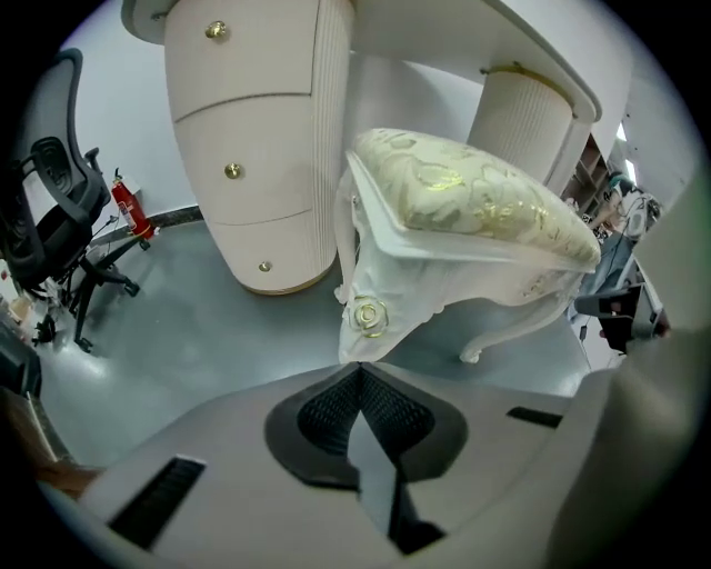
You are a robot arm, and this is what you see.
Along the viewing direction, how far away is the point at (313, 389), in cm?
7.3

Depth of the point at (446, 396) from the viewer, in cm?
6.4

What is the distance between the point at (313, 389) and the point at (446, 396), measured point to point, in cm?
6.4

